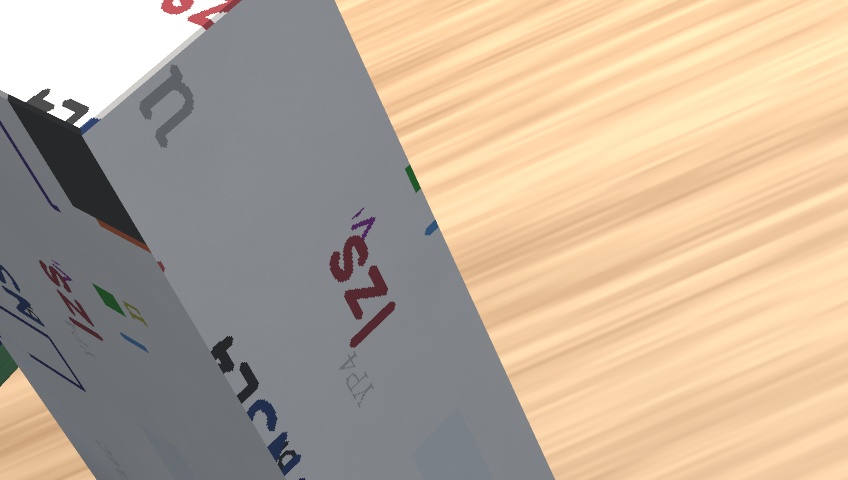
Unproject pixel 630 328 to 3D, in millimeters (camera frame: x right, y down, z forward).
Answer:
(59, 25, 566)

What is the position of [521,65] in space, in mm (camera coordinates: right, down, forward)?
(33, -60, 676)

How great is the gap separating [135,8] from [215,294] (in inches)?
2.32

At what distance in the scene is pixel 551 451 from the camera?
542 mm

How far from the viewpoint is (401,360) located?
438 millimetres

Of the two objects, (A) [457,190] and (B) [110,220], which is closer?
(B) [110,220]

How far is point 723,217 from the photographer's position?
587mm

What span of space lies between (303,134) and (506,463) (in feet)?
0.376

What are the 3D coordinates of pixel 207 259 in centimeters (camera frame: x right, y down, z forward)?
(-4.3, 0.4, 39.1)

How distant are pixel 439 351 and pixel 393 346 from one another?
0.049 ft

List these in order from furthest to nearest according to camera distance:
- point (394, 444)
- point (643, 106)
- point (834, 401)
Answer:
point (643, 106) → point (834, 401) → point (394, 444)

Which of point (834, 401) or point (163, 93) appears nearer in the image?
point (163, 93)

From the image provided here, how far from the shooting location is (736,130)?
2.012 ft

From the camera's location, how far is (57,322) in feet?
1.568

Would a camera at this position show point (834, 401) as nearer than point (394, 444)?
No

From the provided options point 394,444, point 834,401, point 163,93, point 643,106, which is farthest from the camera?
point 643,106

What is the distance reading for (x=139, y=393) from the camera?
467mm

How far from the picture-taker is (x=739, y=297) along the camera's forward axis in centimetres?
56.0

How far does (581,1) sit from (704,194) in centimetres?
12.1

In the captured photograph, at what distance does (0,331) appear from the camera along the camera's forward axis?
1.748 feet

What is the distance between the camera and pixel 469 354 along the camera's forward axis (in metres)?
0.453

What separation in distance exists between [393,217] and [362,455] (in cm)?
5.6

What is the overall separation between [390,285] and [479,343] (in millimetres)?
35
